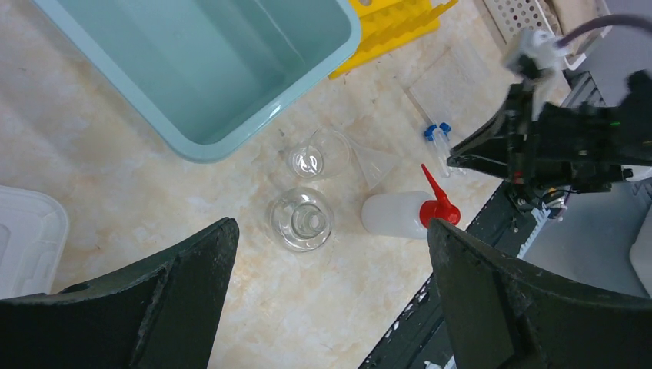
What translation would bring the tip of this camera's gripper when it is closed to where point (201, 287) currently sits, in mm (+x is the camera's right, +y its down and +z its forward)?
(-43, 14, -41)

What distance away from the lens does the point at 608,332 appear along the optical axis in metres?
0.052

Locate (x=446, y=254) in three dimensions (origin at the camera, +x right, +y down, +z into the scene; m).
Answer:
(0.043, 0.026, 0.125)

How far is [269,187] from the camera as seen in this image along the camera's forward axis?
1.379ft

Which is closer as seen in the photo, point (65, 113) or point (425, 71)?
point (65, 113)

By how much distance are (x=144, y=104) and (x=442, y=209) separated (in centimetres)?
29.0

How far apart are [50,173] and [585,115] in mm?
528

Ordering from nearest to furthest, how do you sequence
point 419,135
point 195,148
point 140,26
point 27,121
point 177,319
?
point 177,319 < point 195,148 < point 27,121 < point 140,26 < point 419,135

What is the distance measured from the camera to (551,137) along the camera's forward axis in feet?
1.088

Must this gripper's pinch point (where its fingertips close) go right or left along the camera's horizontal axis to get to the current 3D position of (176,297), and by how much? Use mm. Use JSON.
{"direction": "left", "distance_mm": 43}

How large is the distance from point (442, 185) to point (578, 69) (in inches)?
20.35

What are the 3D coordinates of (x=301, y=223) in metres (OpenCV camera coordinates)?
(-0.033, 0.042, 0.364)

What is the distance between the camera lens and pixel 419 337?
49.6 cm

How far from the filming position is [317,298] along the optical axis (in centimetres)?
43.6

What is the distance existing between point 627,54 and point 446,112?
0.468 metres

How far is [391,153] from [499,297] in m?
0.428

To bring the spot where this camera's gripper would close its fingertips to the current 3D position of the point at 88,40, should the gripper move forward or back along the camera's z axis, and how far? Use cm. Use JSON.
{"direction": "forward", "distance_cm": 7.6}

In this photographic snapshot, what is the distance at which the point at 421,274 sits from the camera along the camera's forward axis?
20.07 inches

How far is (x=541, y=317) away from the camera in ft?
0.225

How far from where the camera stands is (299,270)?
1.405 feet

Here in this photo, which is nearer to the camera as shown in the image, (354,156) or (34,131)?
(34,131)

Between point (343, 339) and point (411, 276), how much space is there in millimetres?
138

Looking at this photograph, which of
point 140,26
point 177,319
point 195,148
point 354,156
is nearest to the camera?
point 177,319

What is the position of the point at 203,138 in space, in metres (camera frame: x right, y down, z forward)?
(-0.149, -0.053, 0.386)

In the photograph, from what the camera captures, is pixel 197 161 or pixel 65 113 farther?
pixel 65 113

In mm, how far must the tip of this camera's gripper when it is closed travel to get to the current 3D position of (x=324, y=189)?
303

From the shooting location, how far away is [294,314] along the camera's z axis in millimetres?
420
